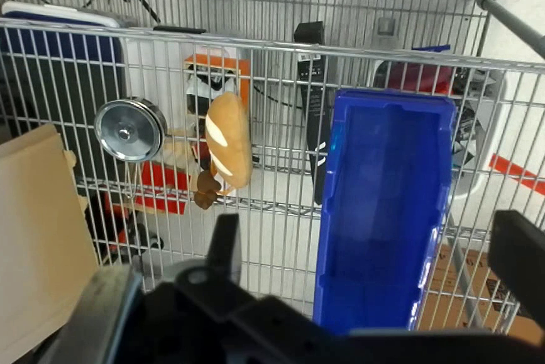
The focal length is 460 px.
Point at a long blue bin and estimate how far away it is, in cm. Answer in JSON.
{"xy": [389, 157], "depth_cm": 62.6}
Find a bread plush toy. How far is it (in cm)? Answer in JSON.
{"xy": [227, 114], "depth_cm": 60.0}
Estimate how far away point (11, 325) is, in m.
0.721
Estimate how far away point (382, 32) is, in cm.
116.7
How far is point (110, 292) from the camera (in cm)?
10.5
